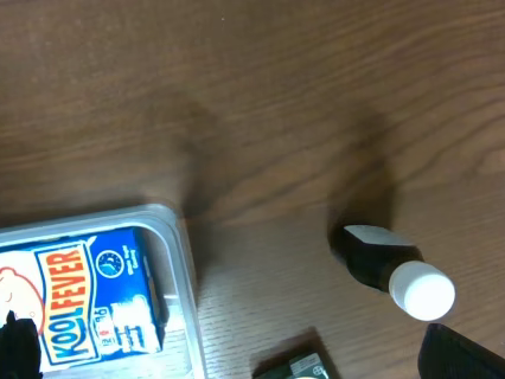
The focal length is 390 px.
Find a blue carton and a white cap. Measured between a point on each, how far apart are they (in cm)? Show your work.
Blue carton: at (70, 282), depth ≈ 28.8 cm
White cap: at (420, 288), depth ≈ 21.0 cm
Gap across the image ≈ 22.4 cm
Depth gap = 28.8 - 21.0 = 7.8 cm
Distance = √(gap across the image² + depth gap²) = √(22.4² + 7.8²) = 23.7 cm
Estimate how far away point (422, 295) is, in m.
0.21
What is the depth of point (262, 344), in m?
0.34
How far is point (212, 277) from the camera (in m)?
0.32
